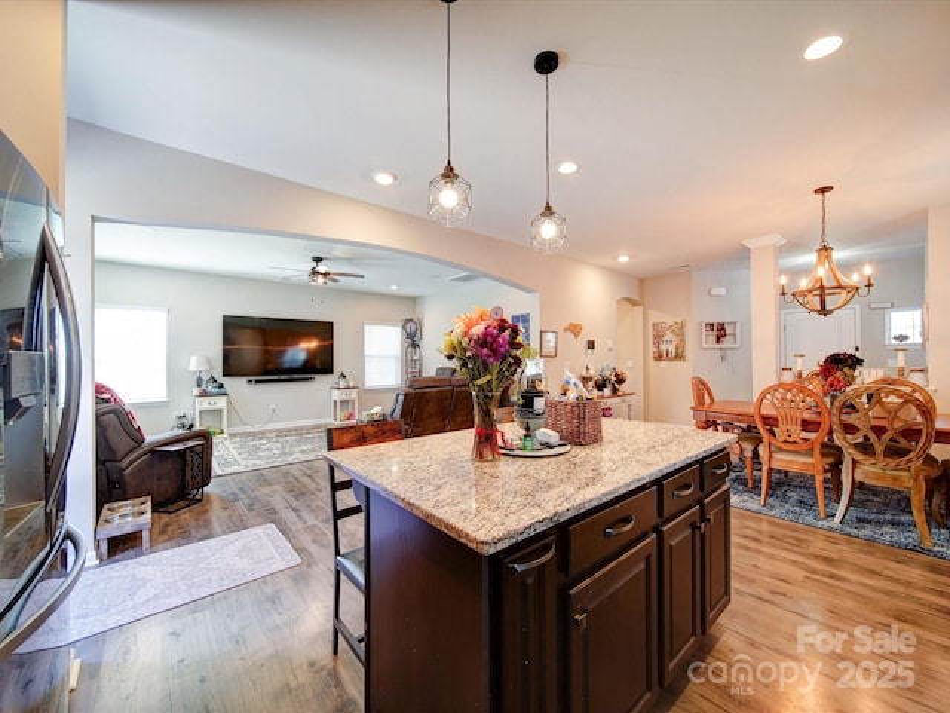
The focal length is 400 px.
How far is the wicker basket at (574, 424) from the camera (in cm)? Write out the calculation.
Endpoints: (546, 421), (602, 421)
True size ≈ 25.9 cm
Apparent size = 602 - 546 = 56 px
Depth = focal length * true size / apparent size = 400 * 25.9 / 56 = 185.0 cm
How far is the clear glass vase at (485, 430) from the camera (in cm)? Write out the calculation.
Endpoints: (485, 392), (485, 461)
True size ≈ 27.2 cm
Apparent size = 461 - 392 = 69 px
Depth = focal length * true size / apparent size = 400 * 27.2 / 69 = 157.7 cm
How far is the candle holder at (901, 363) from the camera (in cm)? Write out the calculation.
Endpoints: (900, 345), (898, 377)
True size ≈ 29.1 cm
Apparent size = sqrt((900 - 898)^2 + (377 - 345)^2) = 32 px
Depth = focal length * true size / apparent size = 400 * 29.1 / 32 = 363.8 cm
